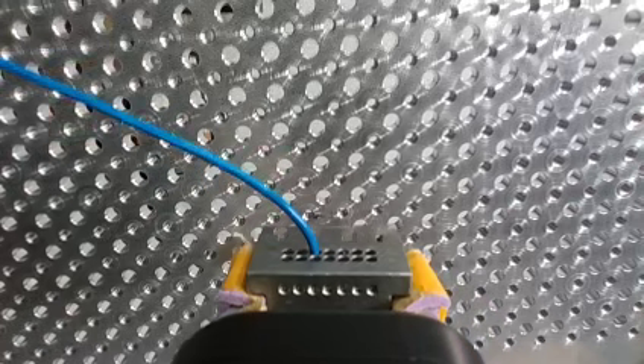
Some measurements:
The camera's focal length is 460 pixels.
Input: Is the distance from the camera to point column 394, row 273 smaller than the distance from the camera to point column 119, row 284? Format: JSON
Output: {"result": true}
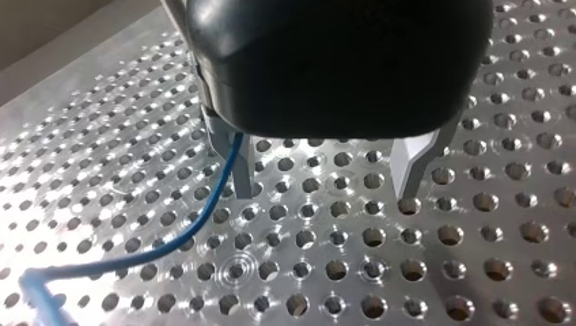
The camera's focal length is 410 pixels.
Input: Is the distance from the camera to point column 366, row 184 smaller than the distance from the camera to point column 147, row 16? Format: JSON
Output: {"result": true}
